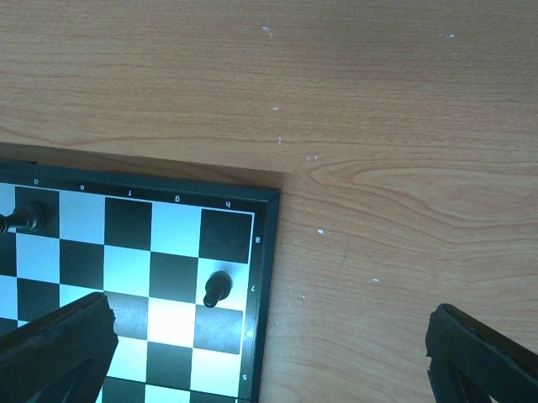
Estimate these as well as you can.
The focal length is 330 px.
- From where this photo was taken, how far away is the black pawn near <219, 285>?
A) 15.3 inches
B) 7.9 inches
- B
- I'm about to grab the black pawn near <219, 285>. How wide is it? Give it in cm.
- 1.5 centimeters
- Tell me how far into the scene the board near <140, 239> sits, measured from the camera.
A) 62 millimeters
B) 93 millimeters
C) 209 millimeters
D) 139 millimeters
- C
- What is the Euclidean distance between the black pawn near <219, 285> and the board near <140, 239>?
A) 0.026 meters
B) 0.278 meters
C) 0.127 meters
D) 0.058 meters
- D
